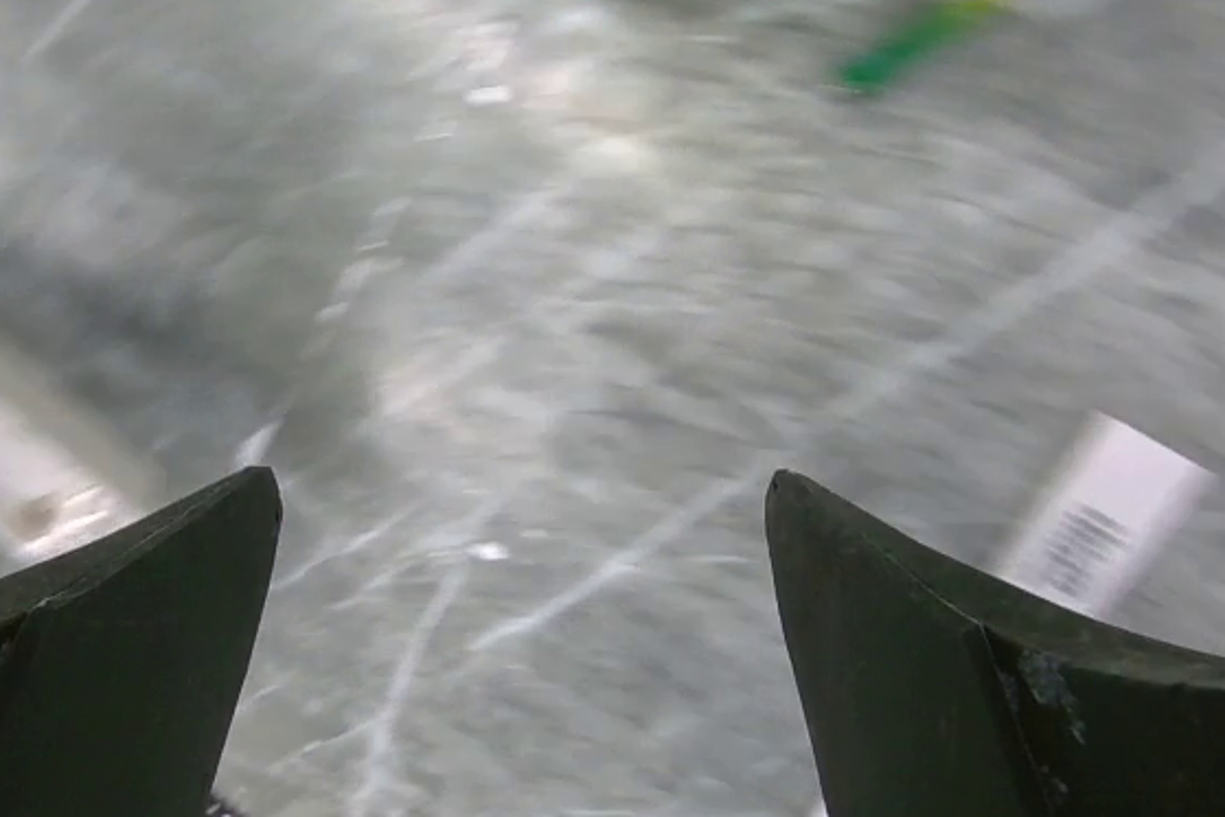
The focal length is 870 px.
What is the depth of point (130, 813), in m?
0.10
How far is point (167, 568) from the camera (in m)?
0.11
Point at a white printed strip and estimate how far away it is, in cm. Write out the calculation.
Position in the image: (1125, 487)
Edges: (1047, 487), (1153, 557)
Apparent span = √((1153 − 1047)² + (557 − 487)²) = 127 px
Physical span ≈ 3.3 cm
Depth = focal length × physical span / apparent span = 870 × 3.3 / 127 = 22.6 cm
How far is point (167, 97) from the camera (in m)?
0.29
